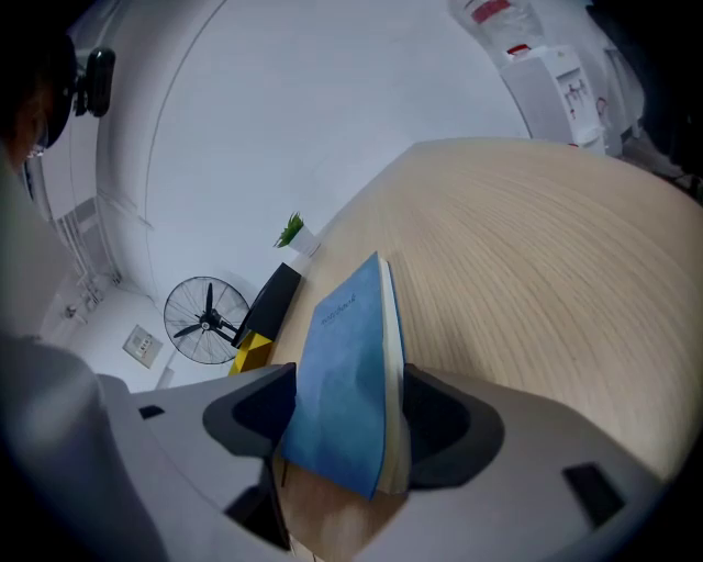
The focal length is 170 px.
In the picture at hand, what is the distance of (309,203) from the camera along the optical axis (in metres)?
0.81

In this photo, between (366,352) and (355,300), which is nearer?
(366,352)

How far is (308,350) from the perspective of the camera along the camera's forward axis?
0.21 m

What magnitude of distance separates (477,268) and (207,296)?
1567mm

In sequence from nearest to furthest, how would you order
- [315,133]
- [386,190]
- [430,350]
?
[430,350]
[386,190]
[315,133]

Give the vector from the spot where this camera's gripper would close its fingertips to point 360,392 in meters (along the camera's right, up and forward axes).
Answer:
(0.014, -0.025, 0.001)

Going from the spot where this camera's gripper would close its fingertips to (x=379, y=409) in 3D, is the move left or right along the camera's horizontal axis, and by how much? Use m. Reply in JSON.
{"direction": "right", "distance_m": 0.025}

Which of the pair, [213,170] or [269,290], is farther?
[213,170]

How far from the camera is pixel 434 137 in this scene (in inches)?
21.31

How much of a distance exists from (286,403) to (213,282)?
1445mm

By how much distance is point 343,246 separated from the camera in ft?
1.29

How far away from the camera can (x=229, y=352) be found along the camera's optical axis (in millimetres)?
1196

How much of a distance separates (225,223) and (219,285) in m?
0.51

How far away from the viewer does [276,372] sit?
0.223 ft

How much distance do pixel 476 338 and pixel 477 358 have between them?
0.040 ft

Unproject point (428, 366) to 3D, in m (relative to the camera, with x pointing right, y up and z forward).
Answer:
(0.052, -0.054, 0.098)

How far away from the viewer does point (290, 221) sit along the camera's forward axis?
579 millimetres

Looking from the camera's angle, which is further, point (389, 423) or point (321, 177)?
point (321, 177)

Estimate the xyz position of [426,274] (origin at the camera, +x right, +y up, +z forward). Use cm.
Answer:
(7.1, 0.9, 14.6)

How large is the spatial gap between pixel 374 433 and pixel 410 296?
0.364ft

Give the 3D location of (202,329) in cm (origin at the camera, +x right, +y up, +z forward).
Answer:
(-121.5, -37.6, 107.3)

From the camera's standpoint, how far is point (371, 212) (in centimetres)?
39.0

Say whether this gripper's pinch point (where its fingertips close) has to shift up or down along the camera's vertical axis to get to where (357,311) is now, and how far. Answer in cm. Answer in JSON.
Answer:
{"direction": "up", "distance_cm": 2.5}

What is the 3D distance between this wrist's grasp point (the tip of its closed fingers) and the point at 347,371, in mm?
33

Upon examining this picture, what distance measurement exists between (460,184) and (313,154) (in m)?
0.73

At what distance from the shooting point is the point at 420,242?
0.18 m

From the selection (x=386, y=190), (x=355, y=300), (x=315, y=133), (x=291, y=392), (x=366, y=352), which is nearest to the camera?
(x=291, y=392)
